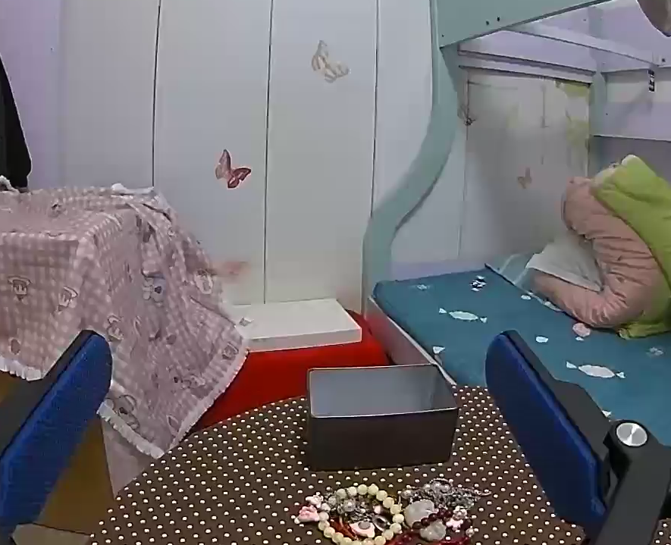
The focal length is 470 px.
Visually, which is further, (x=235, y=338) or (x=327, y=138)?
(x=327, y=138)

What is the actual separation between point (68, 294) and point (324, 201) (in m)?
1.06

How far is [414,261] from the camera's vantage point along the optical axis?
183.2cm

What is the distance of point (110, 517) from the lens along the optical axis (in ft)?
1.09

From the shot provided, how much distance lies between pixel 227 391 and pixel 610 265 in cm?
126.2

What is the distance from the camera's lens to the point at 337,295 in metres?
1.79

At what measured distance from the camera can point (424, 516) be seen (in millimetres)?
351

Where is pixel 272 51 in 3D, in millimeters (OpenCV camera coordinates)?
(-212, -760, 1467)

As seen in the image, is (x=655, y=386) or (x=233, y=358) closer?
(x=655, y=386)

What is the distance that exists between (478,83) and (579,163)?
2.223 feet

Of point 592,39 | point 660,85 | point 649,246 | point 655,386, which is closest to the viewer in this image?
point 655,386

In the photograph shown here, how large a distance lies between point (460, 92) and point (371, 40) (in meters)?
0.41

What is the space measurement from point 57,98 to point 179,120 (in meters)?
0.44

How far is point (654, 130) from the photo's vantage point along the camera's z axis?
1.56 m

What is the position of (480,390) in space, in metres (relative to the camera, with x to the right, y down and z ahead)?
(0.187, 0.156, 0.570)

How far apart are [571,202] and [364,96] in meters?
0.85

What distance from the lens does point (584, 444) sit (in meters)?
0.07

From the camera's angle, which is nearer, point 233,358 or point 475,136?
point 233,358

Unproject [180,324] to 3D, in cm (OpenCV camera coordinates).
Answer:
(-43.7, 15.5, 127.0)

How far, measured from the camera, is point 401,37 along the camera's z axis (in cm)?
157.1

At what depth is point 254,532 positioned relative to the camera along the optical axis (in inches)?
13.55

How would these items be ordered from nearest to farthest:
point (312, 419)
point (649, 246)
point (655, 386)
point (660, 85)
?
point (312, 419) < point (655, 386) < point (649, 246) < point (660, 85)

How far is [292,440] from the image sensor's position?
0.48m
